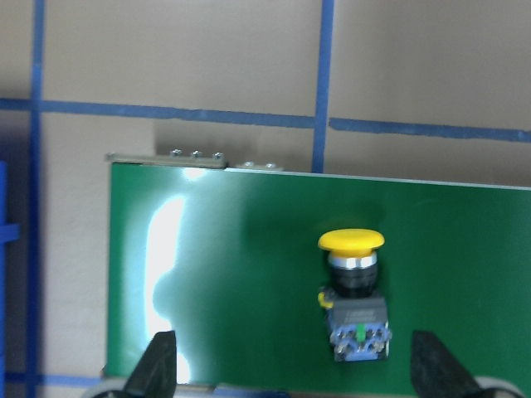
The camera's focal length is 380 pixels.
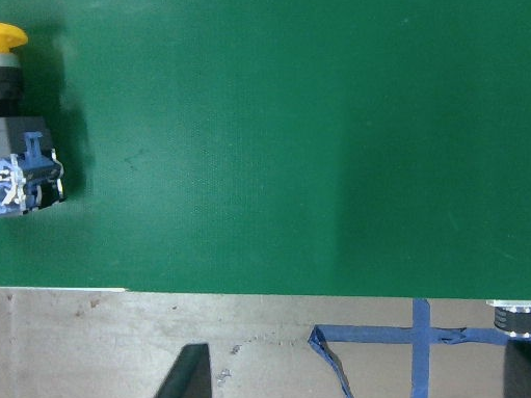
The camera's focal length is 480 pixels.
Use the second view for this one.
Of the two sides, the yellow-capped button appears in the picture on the left.
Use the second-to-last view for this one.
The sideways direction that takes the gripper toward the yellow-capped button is right.
